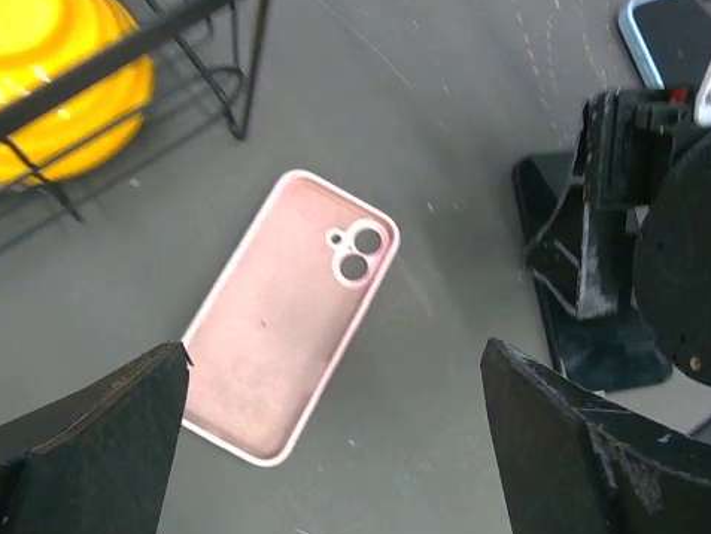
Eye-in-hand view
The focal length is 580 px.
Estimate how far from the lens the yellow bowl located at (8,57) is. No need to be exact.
roughly 9 inches
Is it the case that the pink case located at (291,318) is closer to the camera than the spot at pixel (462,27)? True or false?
true
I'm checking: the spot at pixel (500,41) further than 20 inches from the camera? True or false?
false
